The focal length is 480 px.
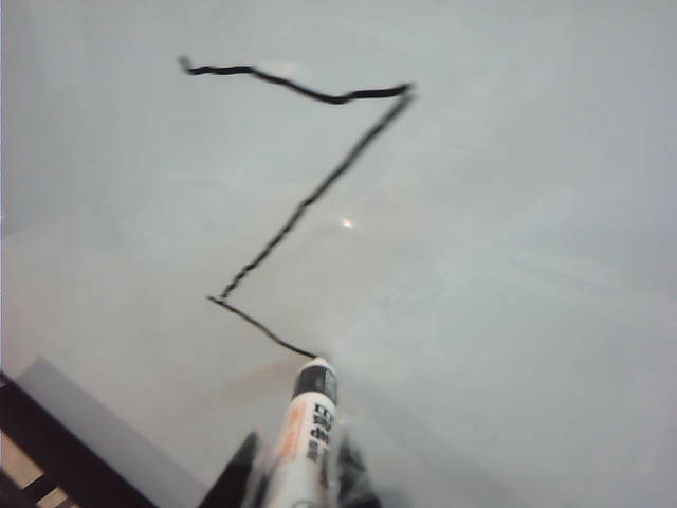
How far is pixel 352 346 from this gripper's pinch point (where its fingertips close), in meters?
0.088

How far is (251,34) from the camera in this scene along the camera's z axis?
0.157 meters

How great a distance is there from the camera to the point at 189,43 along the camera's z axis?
0.173m

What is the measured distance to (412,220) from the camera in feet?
0.490

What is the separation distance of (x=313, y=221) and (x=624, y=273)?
9.6 cm

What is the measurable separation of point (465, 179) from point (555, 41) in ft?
0.129

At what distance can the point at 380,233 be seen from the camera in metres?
0.157

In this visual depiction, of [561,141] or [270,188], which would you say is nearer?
[561,141]

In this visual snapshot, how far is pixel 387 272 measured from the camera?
162 millimetres

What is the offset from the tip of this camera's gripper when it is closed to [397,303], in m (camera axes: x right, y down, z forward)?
(0.027, -0.020, 0.068)

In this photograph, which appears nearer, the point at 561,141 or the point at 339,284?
the point at 561,141

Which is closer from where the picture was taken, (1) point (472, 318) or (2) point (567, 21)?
(2) point (567, 21)

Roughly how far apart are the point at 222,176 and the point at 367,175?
0.066m

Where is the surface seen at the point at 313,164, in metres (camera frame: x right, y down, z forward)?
(-0.010, -0.030, 0.162)

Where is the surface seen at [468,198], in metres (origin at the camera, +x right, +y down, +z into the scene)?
(0.035, -0.015, 0.137)

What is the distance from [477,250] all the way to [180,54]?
0.128m

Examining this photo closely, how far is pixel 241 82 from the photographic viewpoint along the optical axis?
166 millimetres

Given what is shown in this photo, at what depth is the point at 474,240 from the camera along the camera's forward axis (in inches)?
5.55

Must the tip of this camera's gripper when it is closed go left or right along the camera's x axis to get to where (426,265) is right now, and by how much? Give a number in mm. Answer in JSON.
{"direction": "right", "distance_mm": 35}

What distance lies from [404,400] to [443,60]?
11.7 cm

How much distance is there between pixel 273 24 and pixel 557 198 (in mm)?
100

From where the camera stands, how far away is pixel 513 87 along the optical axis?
4.71 inches

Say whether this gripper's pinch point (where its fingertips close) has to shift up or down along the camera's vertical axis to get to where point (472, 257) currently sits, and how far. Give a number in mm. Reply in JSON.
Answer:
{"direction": "up", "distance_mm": 36}

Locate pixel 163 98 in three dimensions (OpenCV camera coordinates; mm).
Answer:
(-72, -61, 192)

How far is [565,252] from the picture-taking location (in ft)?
0.423
